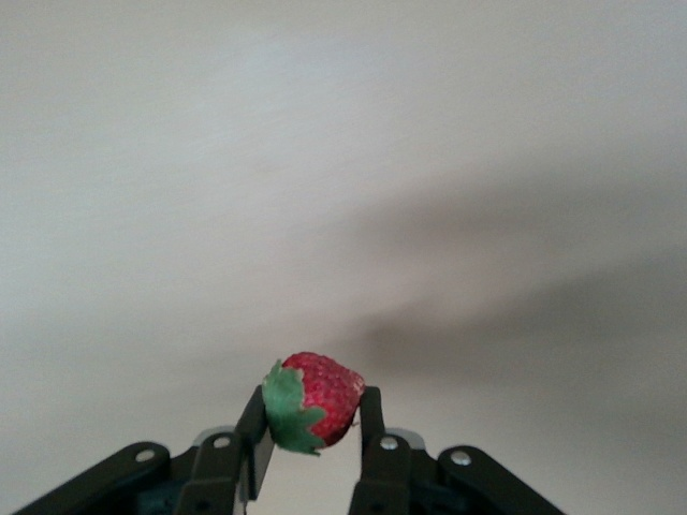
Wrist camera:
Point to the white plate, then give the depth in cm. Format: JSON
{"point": null, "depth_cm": null}
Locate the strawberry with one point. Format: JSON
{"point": [315, 399]}
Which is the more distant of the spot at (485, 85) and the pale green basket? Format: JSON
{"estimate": null}
